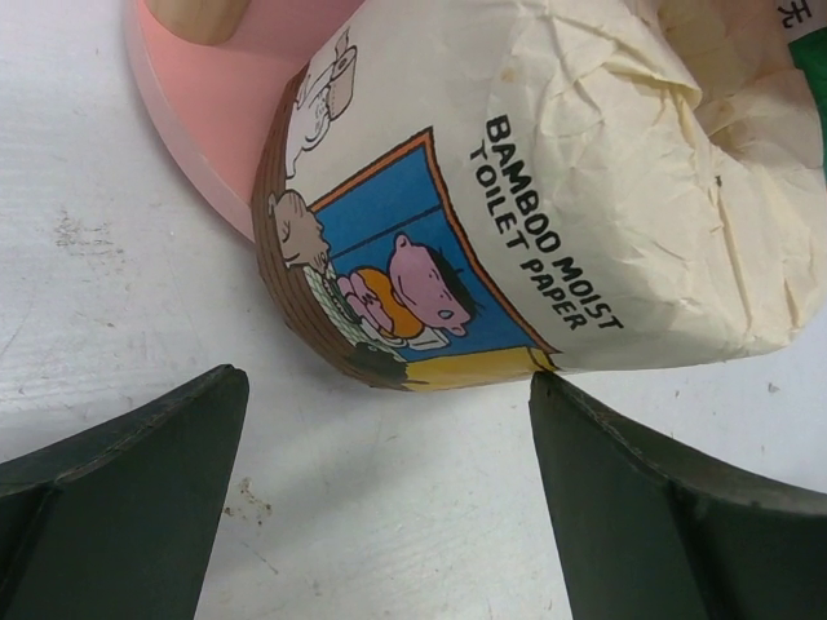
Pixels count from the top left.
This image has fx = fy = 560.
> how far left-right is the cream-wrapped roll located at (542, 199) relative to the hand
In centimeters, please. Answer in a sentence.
For the fingers to line up with the cream-wrapped roll located at (542, 199), the hand should shift 2.8 cm right.
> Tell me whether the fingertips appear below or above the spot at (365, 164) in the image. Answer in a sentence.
In the image, the fingertips are below the spot at (365, 164).
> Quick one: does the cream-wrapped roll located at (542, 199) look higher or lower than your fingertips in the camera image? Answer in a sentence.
In the camera image, the cream-wrapped roll located at (542, 199) appears higher than the fingertips.
